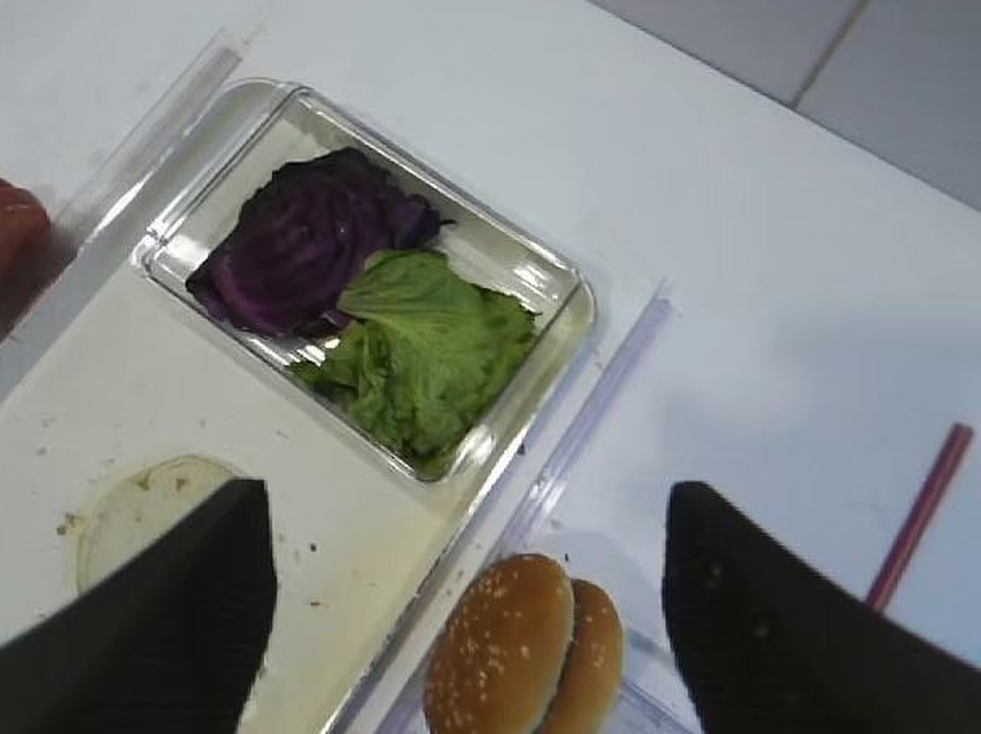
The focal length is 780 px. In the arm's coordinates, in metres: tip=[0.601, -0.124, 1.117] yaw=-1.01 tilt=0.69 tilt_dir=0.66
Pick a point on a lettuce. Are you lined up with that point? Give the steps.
Lettuce: at (427, 348)
Where the gripper would land, going straight down: (506, 560)
Offset right in the image ≈ -0.040 m
Offset up in the image ≈ 0.104 m
Image right, in the arm's axes = (cos(yaw), sin(yaw)) = (cos(-1.01), sin(-1.01)) = (0.532, -0.847)
Image up, in the arm's axes = (-sin(yaw), cos(yaw)) = (0.847, 0.532)
Move = offset right × image right + offset up × image up = -0.040 × (0.532, -0.847) + 0.104 × (0.847, 0.532) = (0.067, 0.089) m
New position = tip + move = (0.601, -0.124) + (0.067, 0.089) = (0.668, -0.035) m
Length of the move = √(0.067² + 0.089²) = 0.111 m
Lined up (within 0.02 m)? 0.111 ≥ 0.02, so no
